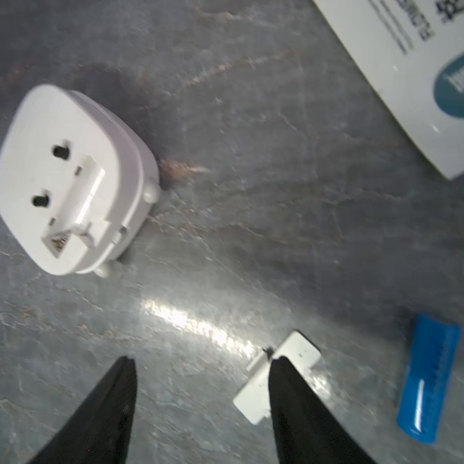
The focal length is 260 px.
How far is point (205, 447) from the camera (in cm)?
16.3
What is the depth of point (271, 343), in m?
0.144
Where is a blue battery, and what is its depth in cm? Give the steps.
Location: (436, 334)
Opposite edges: (412, 436), (440, 320)
Span in the image = sqrt((440 - 412)^2 + (436 - 320)^2) = 119 px
Actual span: about 4.9 cm
Depth = focal length * actual span / span in the image = 260 * 4.9 / 119 = 10.7 cm
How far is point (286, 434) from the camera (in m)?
0.081
